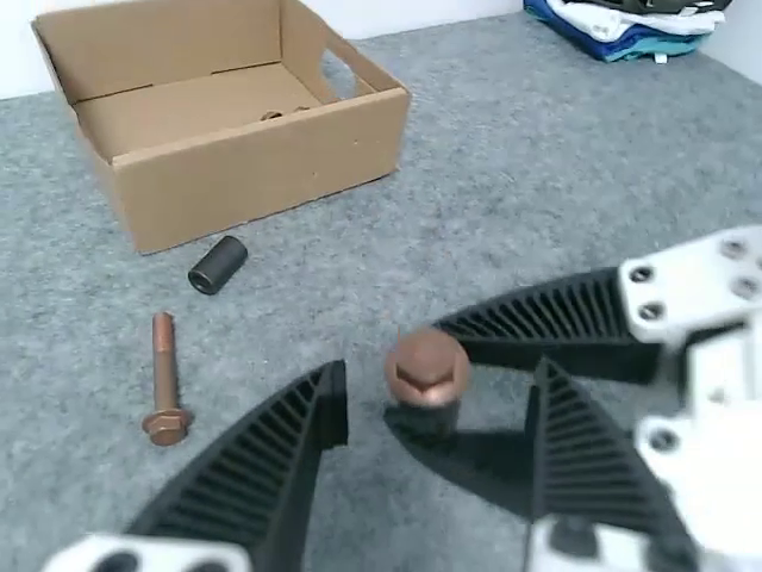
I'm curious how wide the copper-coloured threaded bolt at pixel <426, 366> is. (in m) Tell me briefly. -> The copper-coloured threaded bolt at pixel <426, 366> measures 0.020 m across.
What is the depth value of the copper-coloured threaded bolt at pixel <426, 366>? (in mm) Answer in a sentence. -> From the viewpoint of this photo, the copper-coloured threaded bolt at pixel <426, 366> is 124 mm away.
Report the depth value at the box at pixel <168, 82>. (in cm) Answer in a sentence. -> Along the camera's viewing axis, the box at pixel <168, 82> is 44.2 cm out.
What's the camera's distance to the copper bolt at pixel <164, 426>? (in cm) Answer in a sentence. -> From the viewpoint of this photo, the copper bolt at pixel <164, 426> is 24.0 cm away.
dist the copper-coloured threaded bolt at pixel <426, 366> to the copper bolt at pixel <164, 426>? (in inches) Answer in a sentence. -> In the real scene, the copper-coloured threaded bolt at pixel <426, 366> and the copper bolt at pixel <164, 426> are separated by 6.4 in, point to point.
